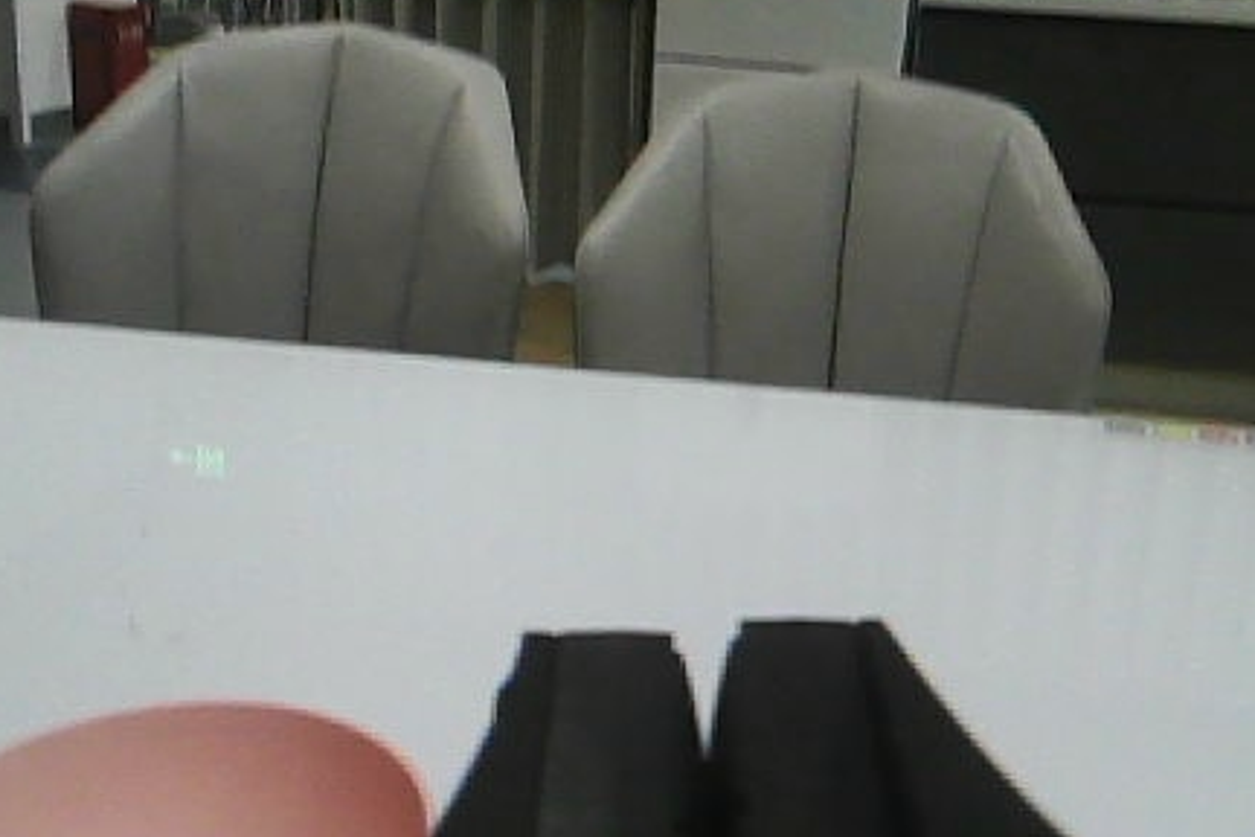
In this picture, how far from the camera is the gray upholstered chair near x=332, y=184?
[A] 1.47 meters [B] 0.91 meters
[A]
